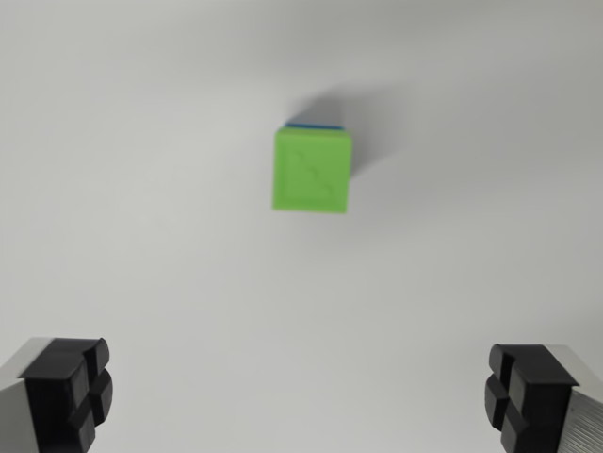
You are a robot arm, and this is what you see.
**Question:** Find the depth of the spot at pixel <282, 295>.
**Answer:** 18.7 inches

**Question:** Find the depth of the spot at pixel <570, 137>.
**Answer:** 16.8 inches

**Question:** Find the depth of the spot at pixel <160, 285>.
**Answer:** 18.7 inches

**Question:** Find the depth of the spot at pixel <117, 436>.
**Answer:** 20.8 inches

